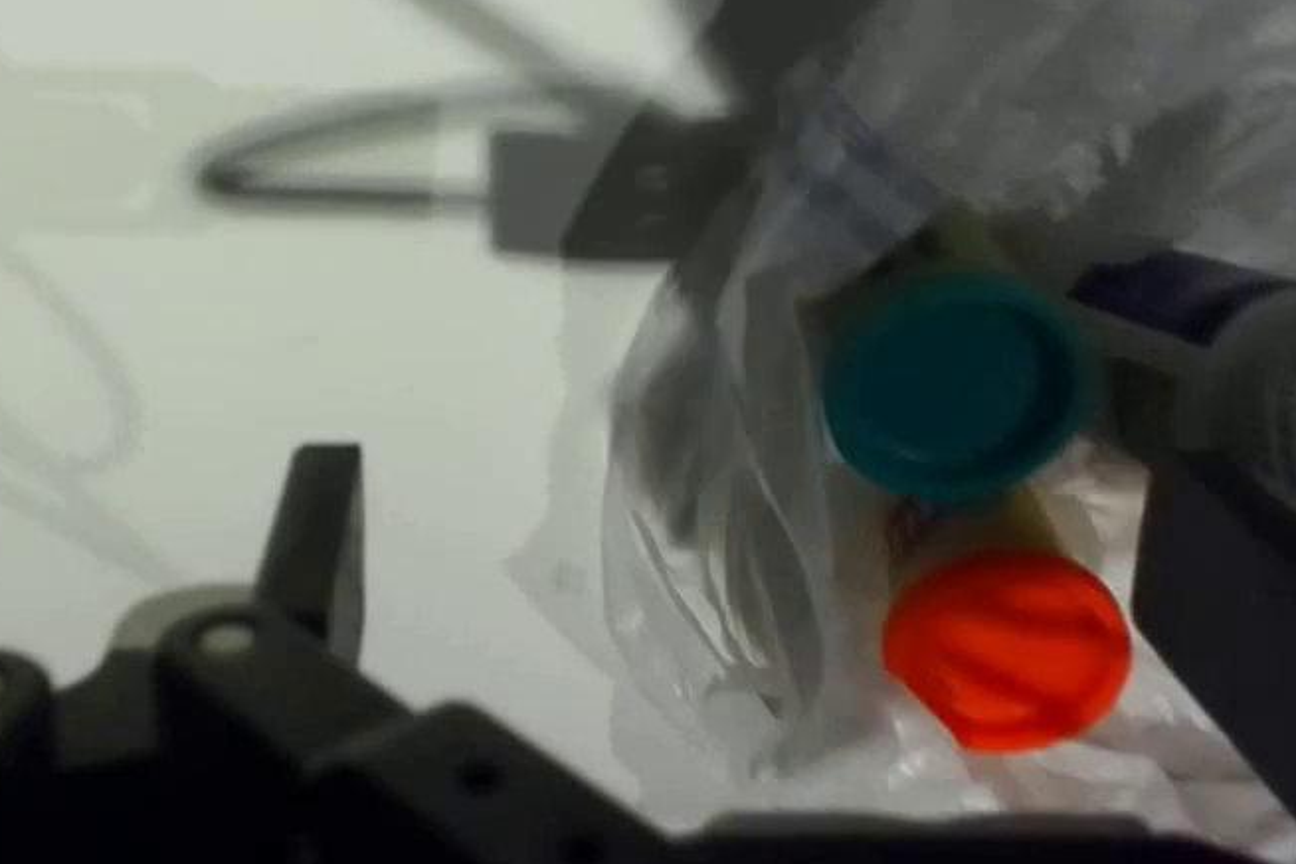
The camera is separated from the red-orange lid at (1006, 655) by 31.0 centimetres.
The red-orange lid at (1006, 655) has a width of 5.2 centimetres.
